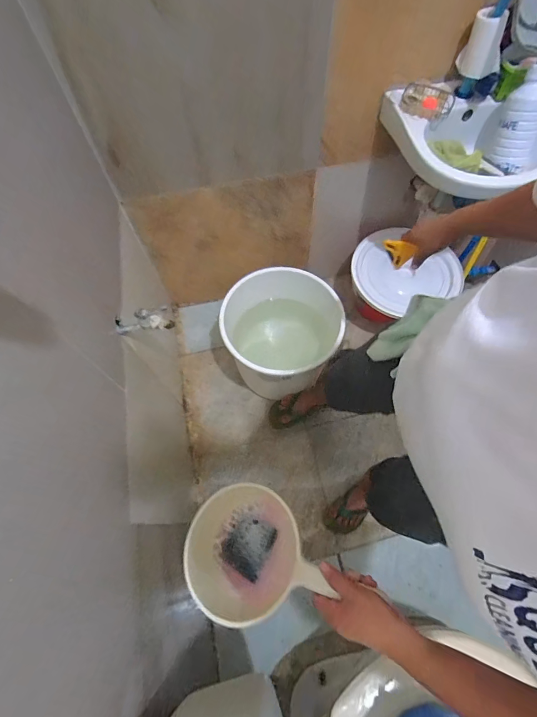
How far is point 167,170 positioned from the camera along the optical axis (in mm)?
960

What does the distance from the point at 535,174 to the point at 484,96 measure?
25.7cm

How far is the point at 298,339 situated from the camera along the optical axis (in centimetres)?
138.7

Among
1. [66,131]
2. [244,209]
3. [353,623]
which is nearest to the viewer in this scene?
[353,623]

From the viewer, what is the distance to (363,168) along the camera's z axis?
1083 millimetres

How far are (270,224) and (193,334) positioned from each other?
0.558 m

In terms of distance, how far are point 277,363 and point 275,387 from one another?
5.12 inches

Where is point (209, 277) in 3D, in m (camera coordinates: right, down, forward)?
(-0.229, -0.333, 1.388)

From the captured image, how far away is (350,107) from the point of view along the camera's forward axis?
0.895m

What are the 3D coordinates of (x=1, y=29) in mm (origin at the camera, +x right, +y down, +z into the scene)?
(-498, -620, 631)

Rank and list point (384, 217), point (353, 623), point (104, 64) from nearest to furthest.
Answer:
point (353, 623), point (104, 64), point (384, 217)

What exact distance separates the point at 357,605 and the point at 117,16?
1088 millimetres

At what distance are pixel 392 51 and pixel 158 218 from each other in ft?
2.857

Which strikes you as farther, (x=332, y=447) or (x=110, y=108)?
(x=332, y=447)

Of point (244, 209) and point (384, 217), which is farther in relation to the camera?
point (384, 217)

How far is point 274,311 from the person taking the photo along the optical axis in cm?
134.3

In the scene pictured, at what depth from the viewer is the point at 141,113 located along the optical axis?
2.748ft

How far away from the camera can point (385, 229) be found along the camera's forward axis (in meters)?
1.261

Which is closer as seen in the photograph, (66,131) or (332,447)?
(66,131)

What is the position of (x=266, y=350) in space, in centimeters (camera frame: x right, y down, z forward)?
(-0.2, -4.1, 139.8)

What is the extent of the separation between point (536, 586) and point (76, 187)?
1.124 metres

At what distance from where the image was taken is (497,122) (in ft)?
2.697

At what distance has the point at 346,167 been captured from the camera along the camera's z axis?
107.0 cm
